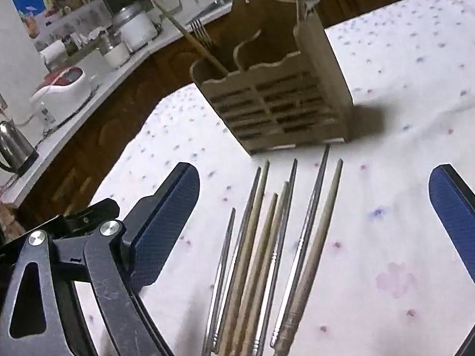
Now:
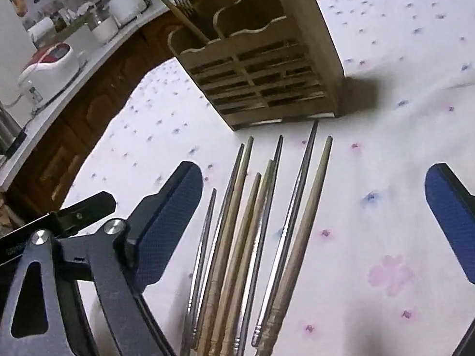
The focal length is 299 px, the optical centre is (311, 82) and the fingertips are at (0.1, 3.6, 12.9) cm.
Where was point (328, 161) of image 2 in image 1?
[339, 181]
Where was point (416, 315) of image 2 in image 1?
[419, 317]
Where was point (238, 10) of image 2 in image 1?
[254, 44]
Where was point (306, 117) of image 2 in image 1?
[319, 142]
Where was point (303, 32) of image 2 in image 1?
[315, 66]
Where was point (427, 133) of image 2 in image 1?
[429, 154]
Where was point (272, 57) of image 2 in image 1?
[287, 88]
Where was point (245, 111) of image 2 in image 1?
[262, 137]
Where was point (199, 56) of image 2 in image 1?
[219, 87]
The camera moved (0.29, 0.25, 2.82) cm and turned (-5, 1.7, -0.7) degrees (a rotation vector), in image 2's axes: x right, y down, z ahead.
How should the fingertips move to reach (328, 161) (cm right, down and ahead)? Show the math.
Same point in image 1: (339, 181)
Lens distortion: small
Corrected for the turn = (339, 181) rotated by (5, -1.7, 0.7) degrees = (328, 153)
Parallax in y = 153 − 161 = -8 px, too small to triangulate
Estimated depth ≈ 25.7 cm
Right of the camera ≈ 1.5 cm
Down from the camera ≈ 7.0 cm
Offset = (right, down, depth) − fingertips = (1.5, 7.0, 25.7) − (0.1, 3.6, 12.9) = (1.4, 3.4, 12.8) cm
Is that point where the fingertips would close? no
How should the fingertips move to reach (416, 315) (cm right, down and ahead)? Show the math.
Same point in image 1: (419, 317)
Lens distortion: too large to triangulate
Estimated depth ≈ 12.7 cm
Right of the camera ≈ 6.2 cm
Down from the camera ≈ 13.7 cm
Offset = (right, down, depth) − fingertips = (6.2, 13.7, 12.7) − (0.1, 3.6, 12.9) = (6.1, 10.1, -0.2) cm
Is that point where the fingertips would close? no
